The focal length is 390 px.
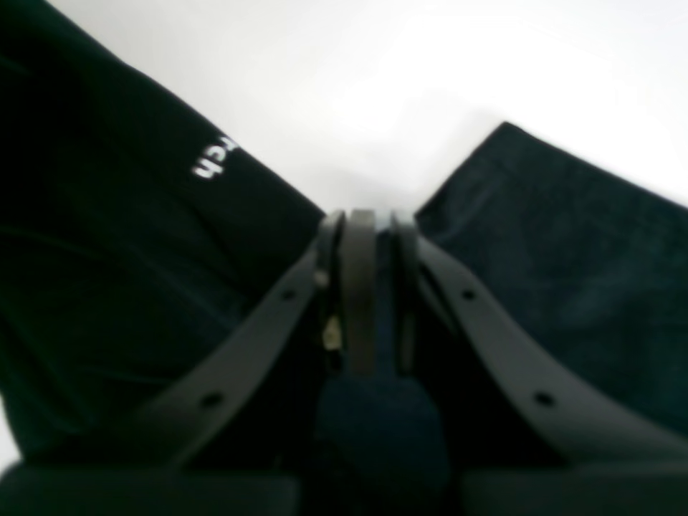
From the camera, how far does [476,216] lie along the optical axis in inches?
7.39

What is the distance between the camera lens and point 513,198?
0.186 metres

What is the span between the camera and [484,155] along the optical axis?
7.37 inches

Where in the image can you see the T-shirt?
[600, 287]

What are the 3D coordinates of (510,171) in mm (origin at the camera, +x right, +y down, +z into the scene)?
(82, -42, 186)

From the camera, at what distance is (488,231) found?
18.7 centimetres

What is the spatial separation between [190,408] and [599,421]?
2.26 inches

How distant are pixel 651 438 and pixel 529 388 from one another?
0.63 inches

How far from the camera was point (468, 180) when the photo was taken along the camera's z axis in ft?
0.618

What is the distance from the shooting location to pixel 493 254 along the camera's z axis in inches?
7.32

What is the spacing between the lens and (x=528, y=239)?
0.607 feet

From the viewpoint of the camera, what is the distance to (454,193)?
189 mm

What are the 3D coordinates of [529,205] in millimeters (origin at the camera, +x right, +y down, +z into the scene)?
(91, -26, 185)
